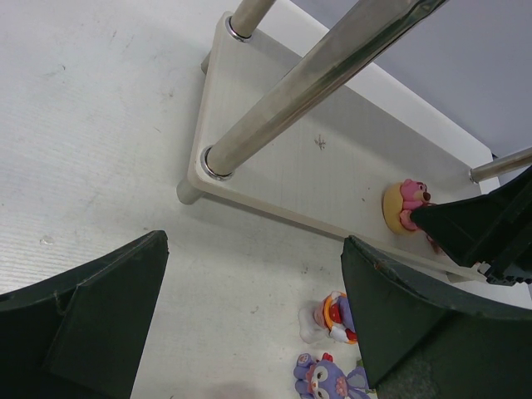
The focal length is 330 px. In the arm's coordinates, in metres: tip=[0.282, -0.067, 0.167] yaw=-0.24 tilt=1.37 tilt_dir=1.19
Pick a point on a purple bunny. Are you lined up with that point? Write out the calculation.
Purple bunny: at (320, 378)
Spot straight below the gripper: (151, 290)
Gap right in the image ≈ 0.146 m
Gap up in the image ≈ -0.065 m
Image right, in the arm's axes = (cos(yaw), sin(yaw)) = (cos(-0.24), sin(-0.24)) = (0.971, -0.238)
Image up, in the arm's axes = (-sin(yaw), cos(yaw)) = (0.238, 0.971)
Move = gap right × image right + gap up × image up = 0.146 × (0.971, -0.238) + (-0.065) × (0.238, 0.971) = (0.126, -0.098) m
Goal = tip + move = (0.282, -0.067) + (0.126, -0.098) = (0.408, -0.165) m
Distance to move = √(0.126² + (-0.098)²) = 0.160 m
Lined up (within 0.02 m)? 0.160 ≥ 0.02, so no
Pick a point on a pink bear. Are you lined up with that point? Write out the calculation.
Pink bear: at (414, 194)
Spot straight below the gripper: (151, 290)
Gap right in the image ≈ 0.234 m
Gap up in the image ≈ 0.113 m
Image right, in the arm's axes = (cos(yaw), sin(yaw)) = (cos(-0.24), sin(-0.24)) = (0.971, -0.238)
Image up, in the arm's axes = (-sin(yaw), cos(yaw)) = (0.238, 0.971)
Move = gap right × image right + gap up × image up = 0.234 × (0.971, -0.238) + 0.113 × (0.238, 0.971) = (0.254, 0.054) m
Goal = tip + move = (0.282, -0.067) + (0.254, 0.054) = (0.536, -0.013) m
Distance to move = √(0.254² + 0.054²) = 0.260 m
Lined up (within 0.02 m)? 0.260 ≥ 0.02, so no
